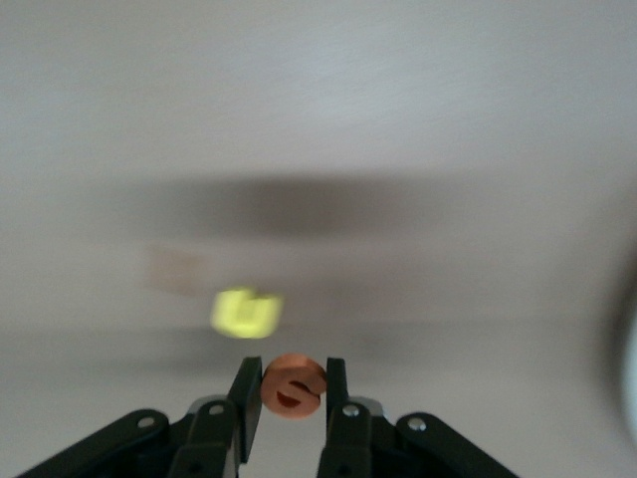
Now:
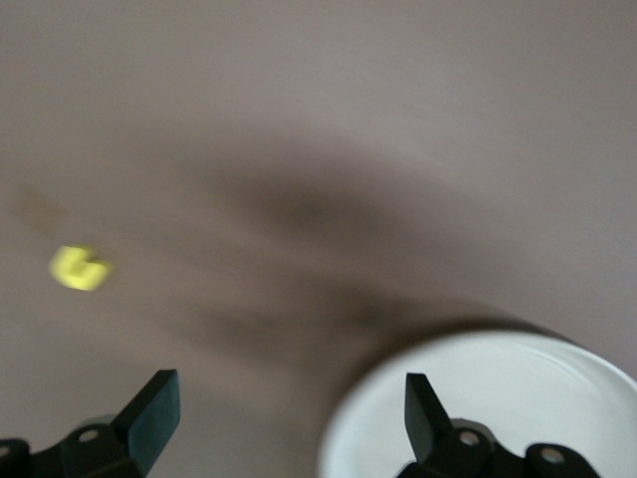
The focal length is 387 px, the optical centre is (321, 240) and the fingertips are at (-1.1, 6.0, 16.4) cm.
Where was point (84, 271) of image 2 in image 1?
[254, 313]
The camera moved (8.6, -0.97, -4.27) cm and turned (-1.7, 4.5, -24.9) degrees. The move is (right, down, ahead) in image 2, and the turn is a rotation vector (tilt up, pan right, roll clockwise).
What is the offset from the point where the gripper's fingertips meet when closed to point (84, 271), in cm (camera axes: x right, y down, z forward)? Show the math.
Match in image 1: (254, 313)
Lens distortion: small
Corrected for the turn = (254, 313) rotated by (1.7, -4.5, 24.9) degrees = (201, 261)
Shift in x = 201 - 84 = 117 px
Pixels from centre = 201 - 321 = -120 px
Depth = (focal length * move right - pixels from centre * move ahead) / shift = (387 * 8.6 - (-120) * (-4.27)) / 117 = (3328.2 - 512.4) / 117 = 2815.8 / 117 = 24.1 cm
Right of the camera ~ -14.9 cm
Down from the camera ~ 2.0 cm
Offset = (right, down, depth) - fingertips = (-14.9, 2.0, 24.1) - (-1.1, 6.0, 16.4) = (-13.8, -4.0, 7.7) cm
Between the fingers? no
